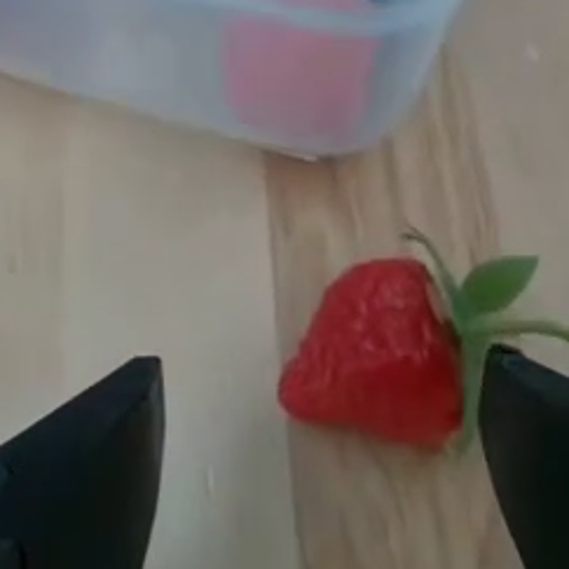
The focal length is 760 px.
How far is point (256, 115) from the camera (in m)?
0.143
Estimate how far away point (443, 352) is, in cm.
12.1
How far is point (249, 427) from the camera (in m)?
0.142
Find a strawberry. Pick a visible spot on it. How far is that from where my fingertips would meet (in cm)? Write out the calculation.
Where the fingertips would meet: at (316, 387), depth ≈ 11.0 cm
Strawberry: at (382, 378), depth ≈ 12.1 cm
Ahead = object depth − fingertip depth = 12.1 − 11.0 = 1.1 cm
Right of the fingertips ≈ 1.2 cm
Down from the fingertips ≈ 0.1 cm
Total distance = √(ahead² + right² + down²) = √(1.1² + 1.2² + 0.1²) = 1.6 cm
